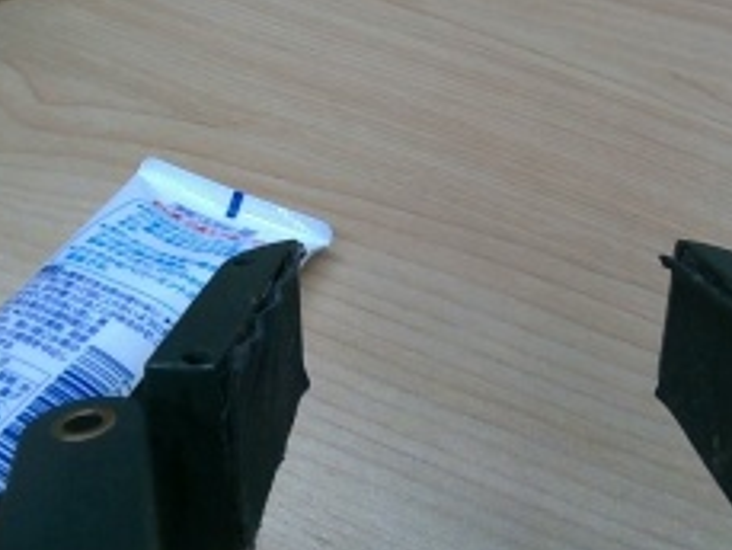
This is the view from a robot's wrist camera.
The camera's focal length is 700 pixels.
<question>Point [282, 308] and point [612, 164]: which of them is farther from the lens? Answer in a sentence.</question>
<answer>Point [612, 164] lies farther out.</answer>
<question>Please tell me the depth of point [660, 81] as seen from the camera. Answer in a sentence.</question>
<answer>It's about 23.4 cm away.</answer>
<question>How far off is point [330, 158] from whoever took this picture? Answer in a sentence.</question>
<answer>The camera is 21.5 cm from point [330, 158].</answer>
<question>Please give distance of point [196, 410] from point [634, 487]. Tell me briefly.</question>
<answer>About 11.7 cm.</answer>
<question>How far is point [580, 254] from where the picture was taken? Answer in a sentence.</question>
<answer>I'd say 19.0 cm.</answer>
